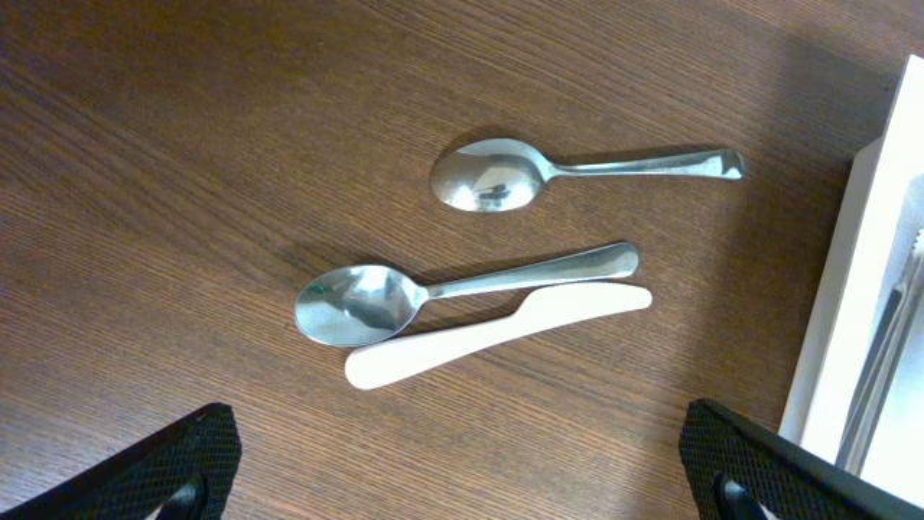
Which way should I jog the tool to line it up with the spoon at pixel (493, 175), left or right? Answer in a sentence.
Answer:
Measured against the claw, the spoon at pixel (493, 175) lies right.
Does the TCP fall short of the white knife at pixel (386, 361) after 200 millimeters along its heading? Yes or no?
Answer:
no
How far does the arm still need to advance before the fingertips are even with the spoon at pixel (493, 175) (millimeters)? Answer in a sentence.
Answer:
Along the gripper's pointing direction, the spoon at pixel (493, 175) lies ahead of the fingertips by 189 millimeters.
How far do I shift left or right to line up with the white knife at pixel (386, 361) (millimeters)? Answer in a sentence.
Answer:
The off-center distance of the white knife at pixel (386, 361) from the gripper centerline is 41 millimeters left.
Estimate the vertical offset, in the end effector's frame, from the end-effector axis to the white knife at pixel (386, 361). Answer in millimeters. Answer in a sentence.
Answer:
The up/down move of the end effector in its own frame that lines it up with the white knife at pixel (386, 361) is 87 millimeters down.
